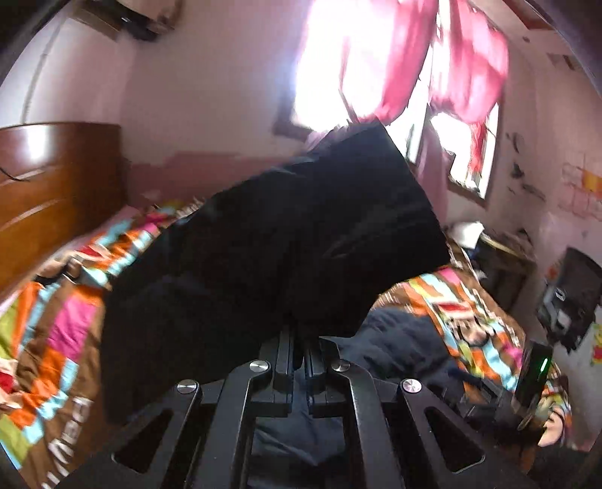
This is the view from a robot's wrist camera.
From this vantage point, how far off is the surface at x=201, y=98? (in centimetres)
Close to 89.0 centimetres.
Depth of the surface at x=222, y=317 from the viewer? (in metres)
Roughly 0.121 metres.
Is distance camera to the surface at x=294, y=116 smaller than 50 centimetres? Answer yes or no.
no
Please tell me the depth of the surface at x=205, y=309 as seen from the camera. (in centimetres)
Depth: 11.9 centimetres.
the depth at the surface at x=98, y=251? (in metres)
Roughly 0.544 metres.
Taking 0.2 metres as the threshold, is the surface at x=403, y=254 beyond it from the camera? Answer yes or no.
no
